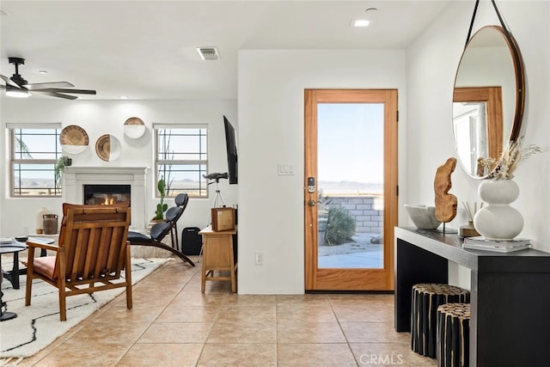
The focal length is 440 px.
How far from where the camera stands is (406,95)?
13.8ft

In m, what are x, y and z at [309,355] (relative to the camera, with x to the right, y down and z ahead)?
(0.21, 1.04, 2.64)

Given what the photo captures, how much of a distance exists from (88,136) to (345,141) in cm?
468

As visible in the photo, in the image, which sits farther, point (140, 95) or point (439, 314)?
point (140, 95)

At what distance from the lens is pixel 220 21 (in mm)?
3537

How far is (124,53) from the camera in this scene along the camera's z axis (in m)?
4.44

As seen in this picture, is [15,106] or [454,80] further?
[15,106]

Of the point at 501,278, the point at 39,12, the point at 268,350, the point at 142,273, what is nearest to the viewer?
the point at 501,278

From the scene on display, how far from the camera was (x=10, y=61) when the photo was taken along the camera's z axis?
4570 millimetres

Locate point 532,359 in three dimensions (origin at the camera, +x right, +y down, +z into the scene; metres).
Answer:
(1.09, 0.75, 1.86)

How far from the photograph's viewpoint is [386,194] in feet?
13.9

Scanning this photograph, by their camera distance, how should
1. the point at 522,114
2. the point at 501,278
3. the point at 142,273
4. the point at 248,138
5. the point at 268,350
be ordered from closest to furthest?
the point at 501,278, the point at 522,114, the point at 268,350, the point at 248,138, the point at 142,273

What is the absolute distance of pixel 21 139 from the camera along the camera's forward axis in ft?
24.2

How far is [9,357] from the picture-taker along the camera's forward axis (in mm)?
2580

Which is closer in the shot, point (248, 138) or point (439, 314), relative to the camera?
point (439, 314)

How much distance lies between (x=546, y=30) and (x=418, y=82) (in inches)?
71.4

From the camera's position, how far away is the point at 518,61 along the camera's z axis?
2.25 meters

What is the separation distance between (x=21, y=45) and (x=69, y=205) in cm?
189

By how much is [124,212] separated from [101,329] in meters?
0.93

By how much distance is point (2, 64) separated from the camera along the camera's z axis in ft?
15.7

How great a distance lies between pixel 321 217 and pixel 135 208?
3.91 meters

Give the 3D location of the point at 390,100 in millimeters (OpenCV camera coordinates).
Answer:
(1122, -809, 4238)

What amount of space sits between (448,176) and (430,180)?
835mm
